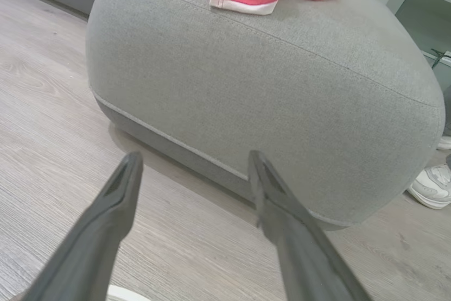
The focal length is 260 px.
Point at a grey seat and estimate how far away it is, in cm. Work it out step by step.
Position in the image: (270, 87)
Endpoints: (88, 19), (437, 142)
Size in the image = √((437 - 88)² + (142 - 19)²) = 370 px
True size ≈ 55.8 cm
Depth = focal length · true size / size in the image = 260 · 55.8 / 370 = 39.2 cm
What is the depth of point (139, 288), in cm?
40.2
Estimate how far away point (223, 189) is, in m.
0.586
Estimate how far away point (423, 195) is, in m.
0.683
